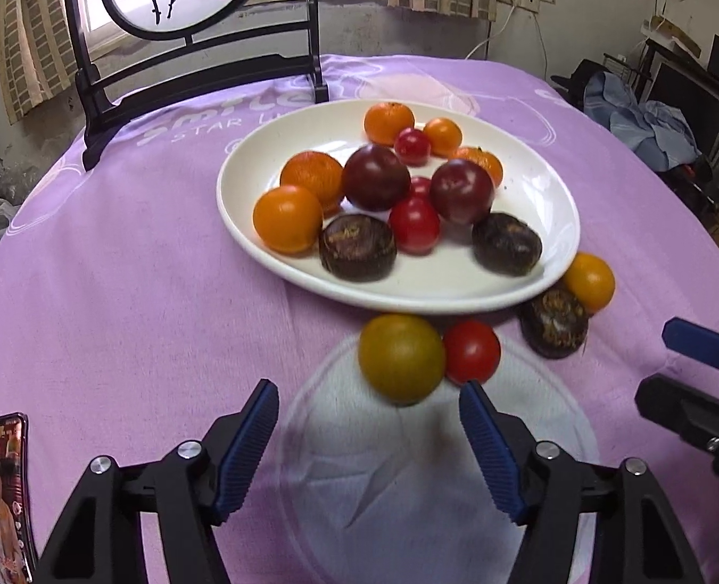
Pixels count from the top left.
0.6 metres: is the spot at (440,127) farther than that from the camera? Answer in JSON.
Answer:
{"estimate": false}
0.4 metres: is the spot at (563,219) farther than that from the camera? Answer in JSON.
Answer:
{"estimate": false}
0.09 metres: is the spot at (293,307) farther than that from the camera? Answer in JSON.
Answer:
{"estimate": true}
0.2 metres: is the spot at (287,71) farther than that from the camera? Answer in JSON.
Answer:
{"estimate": true}
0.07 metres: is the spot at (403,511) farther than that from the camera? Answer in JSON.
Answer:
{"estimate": true}
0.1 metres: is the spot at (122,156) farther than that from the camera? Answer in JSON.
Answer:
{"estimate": true}
